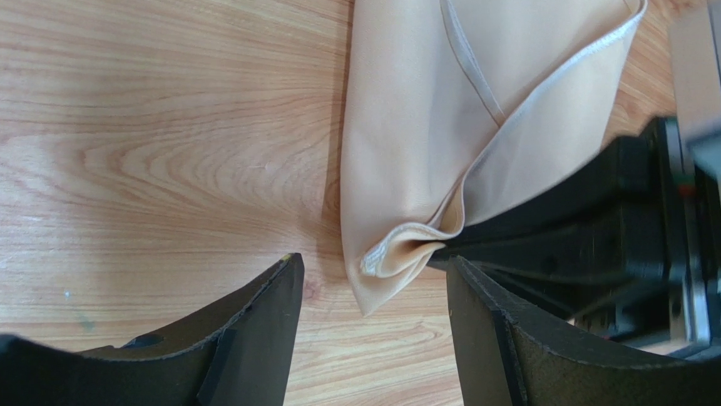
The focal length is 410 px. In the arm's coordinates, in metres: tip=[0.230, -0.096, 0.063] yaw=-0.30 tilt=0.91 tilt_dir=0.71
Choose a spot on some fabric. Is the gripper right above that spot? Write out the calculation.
Fabric: at (486, 61)
Where the gripper would land: (308, 238)
Offset right in the picture ≈ 0.117 m
Offset up in the picture ≈ 0.097 m
Picture right, in the arm's axes = (cos(yaw), sin(yaw)) = (cos(-0.30), sin(-0.30)) = (0.955, -0.296)
Picture up, in the arm's axes = (-sin(yaw), cos(yaw)) = (0.296, 0.955)
Move = offset right * picture right + offset up * picture up = 0.117 * (0.955, -0.296) + 0.097 * (0.296, 0.955) = (0.140, 0.058) m
New position = tip + move = (0.230, -0.096) + (0.140, 0.058) = (0.370, -0.038) m
Length of the move = sqrt(0.140^2 + 0.058^2) = 0.152 m
Lined up (within 0.02 m)? 0.152 >= 0.02, so no
